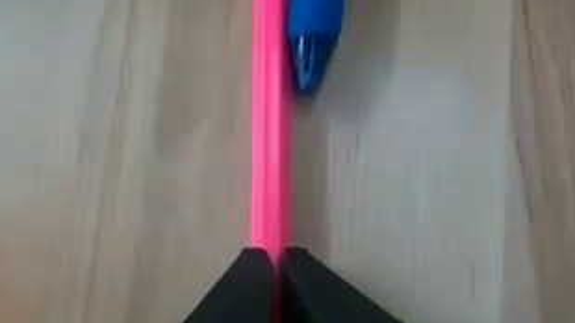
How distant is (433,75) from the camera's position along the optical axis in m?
0.12

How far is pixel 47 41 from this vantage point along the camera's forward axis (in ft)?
0.43

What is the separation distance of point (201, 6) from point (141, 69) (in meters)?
0.02

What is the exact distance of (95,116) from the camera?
127mm

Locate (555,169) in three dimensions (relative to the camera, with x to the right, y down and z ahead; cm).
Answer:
(5.0, 0.2, 11.8)

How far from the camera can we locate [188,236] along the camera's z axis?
119 mm

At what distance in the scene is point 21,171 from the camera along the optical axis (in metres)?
0.12

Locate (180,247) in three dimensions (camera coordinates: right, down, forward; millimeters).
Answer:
(-21, 17, 118)

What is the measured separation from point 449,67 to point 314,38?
3.0 cm

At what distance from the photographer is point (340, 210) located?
119mm

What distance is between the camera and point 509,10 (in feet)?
0.42

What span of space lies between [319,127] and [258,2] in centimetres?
2.8

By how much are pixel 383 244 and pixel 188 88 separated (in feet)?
0.17

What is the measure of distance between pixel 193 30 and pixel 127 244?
4.8 centimetres

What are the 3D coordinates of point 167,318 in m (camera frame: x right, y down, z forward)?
(-0.023, 0.031, 0.115)

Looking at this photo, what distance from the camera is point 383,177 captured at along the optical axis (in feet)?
0.39

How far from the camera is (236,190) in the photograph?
12.1 cm
